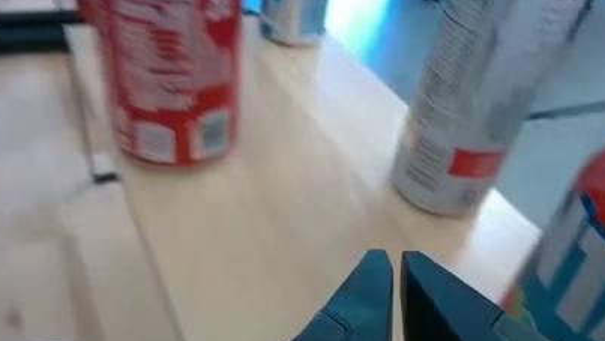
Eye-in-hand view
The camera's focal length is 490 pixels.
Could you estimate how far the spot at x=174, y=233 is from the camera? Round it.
around 23 cm
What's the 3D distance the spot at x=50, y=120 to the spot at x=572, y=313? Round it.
around 53 cm
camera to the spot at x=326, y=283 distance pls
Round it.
around 22 cm
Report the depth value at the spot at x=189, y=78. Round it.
around 23 cm
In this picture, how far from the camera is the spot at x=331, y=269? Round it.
around 23 cm
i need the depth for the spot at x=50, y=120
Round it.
around 52 cm
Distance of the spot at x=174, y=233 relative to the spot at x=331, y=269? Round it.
around 7 cm
